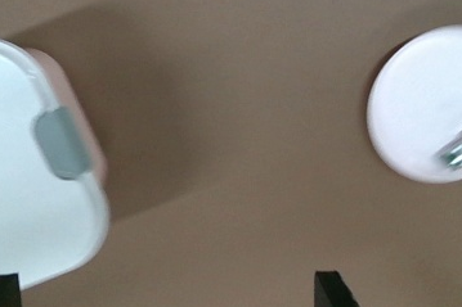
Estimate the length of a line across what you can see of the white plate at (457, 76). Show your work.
True span: about 18.7 cm
Edge pixels: (449, 26), (449, 181)
Apparent span = 181 - 26 = 155 px
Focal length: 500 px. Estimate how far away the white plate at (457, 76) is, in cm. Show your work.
Distance = focal length * true span / apparent span = 500 * 18.7 / 155 = 60.3 cm
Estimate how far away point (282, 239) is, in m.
0.639
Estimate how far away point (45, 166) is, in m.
0.456
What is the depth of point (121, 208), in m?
0.633
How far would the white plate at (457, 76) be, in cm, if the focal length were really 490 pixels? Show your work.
Distance = focal length * true span / apparent span = 490 * 18.7 / 155 = 59.1 cm
